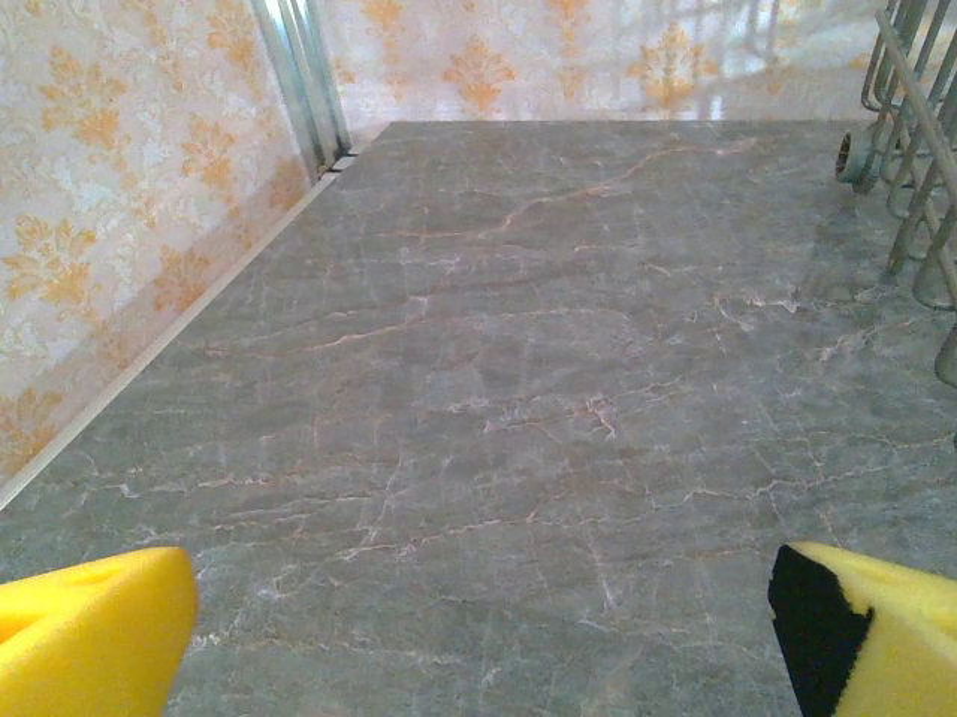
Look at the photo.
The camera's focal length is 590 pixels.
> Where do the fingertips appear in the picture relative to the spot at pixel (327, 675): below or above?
Above
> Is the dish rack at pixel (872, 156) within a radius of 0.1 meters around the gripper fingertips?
Nope
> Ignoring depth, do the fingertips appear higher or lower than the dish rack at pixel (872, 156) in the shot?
Lower
